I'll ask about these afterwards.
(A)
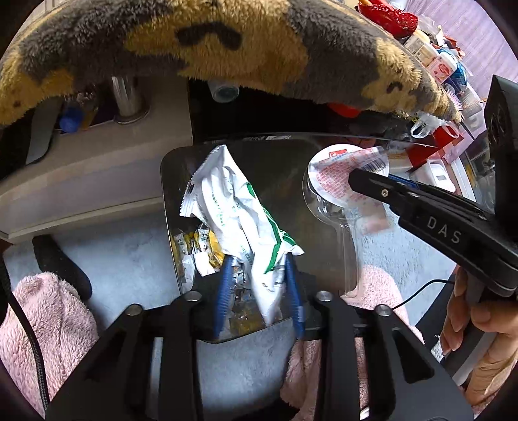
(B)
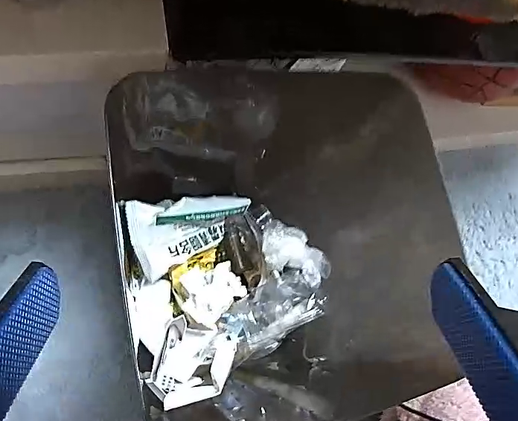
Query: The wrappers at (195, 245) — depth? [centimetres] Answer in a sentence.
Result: The distance from the camera to the wrappers at (195, 245) is 37.1 cm.
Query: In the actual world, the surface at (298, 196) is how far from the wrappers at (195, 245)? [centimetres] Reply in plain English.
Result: Straight-line distance, the surface at (298, 196) to the wrappers at (195, 245): 9.4 cm.
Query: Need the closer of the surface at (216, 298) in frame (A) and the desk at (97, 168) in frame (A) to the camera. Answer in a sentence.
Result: Looking at the surface at (216, 298) in frame (A) and the desk at (97, 168) in frame (A), the camera sits closer to the surface at (216, 298) in frame (A).
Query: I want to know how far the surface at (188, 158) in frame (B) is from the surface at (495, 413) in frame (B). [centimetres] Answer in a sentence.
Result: The surface at (188, 158) in frame (B) and the surface at (495, 413) in frame (B) sit about 31.7 cm from each other.
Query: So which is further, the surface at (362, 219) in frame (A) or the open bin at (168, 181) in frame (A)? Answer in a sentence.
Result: For the surface at (362, 219) in frame (A) versus the open bin at (168, 181) in frame (A), the deeper object is the open bin at (168, 181) in frame (A).
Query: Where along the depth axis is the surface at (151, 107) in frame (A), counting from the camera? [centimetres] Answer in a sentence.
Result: The camera depth at the surface at (151, 107) in frame (A) is 20.4 cm.
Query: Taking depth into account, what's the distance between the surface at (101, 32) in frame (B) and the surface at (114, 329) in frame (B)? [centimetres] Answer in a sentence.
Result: The distance of the surface at (101, 32) in frame (B) from the surface at (114, 329) in frame (B) is about 27.8 cm.
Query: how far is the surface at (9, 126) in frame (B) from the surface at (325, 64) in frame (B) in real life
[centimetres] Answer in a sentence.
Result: The segment joining the surface at (325, 64) in frame (B) and the surface at (9, 126) in frame (B) has a length of 22.5 cm.
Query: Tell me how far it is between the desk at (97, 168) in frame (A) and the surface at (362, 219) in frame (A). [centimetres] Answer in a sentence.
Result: Between the desk at (97, 168) in frame (A) and the surface at (362, 219) in frame (A), the distance is 29.2 cm.
